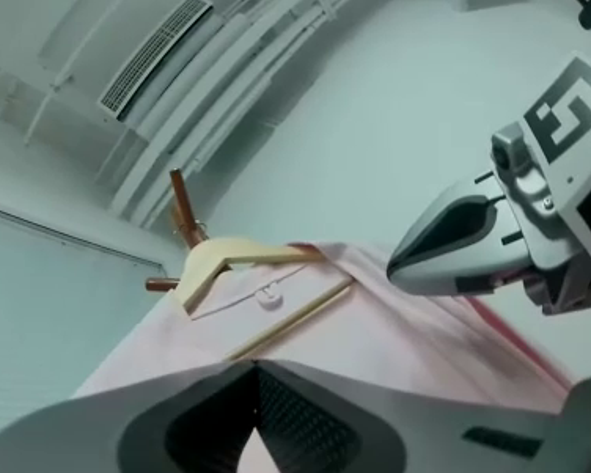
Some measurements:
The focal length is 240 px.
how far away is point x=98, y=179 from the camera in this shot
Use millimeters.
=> approx. 1235 mm
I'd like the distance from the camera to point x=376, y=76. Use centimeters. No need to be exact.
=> approx. 128 cm
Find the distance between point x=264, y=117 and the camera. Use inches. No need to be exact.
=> approx. 60 in
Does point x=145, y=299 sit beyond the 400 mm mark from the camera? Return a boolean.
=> true
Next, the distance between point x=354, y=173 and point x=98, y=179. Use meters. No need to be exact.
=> approx. 1.60 m
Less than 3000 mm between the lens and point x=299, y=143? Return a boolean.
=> true
